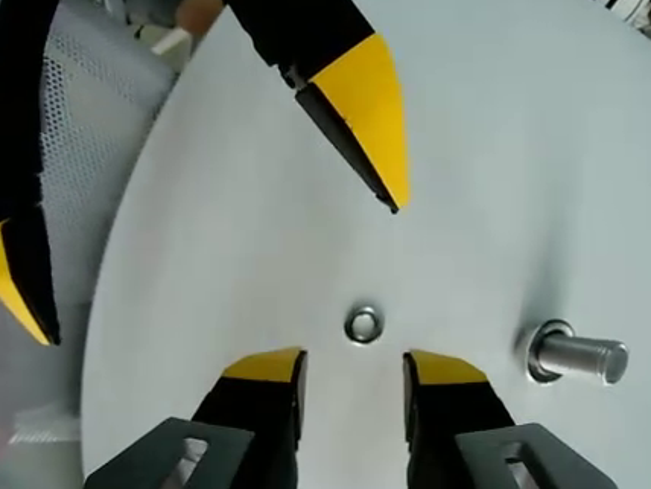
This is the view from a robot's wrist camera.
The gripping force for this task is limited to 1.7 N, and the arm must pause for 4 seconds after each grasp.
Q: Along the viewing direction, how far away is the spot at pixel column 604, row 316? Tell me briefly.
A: Somewhere near 5.9in.
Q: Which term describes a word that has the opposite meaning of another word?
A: A word with the opposite meaning of another is called an antonym.
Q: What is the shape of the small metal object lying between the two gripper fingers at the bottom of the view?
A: A small ring
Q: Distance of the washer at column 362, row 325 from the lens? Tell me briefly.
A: Around 6.2in.
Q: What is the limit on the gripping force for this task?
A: 1.7 N
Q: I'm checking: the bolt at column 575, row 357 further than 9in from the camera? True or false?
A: False
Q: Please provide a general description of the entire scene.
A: The view looks down on a pale surface with a curved edge, on which small metallic parts are resting. Black gripper fingers with yellow sections enter from the bottom, the top and the left. A grey perforated surface is visible beyond the edge on the left.
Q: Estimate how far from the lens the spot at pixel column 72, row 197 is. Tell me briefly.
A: About 6.7in.
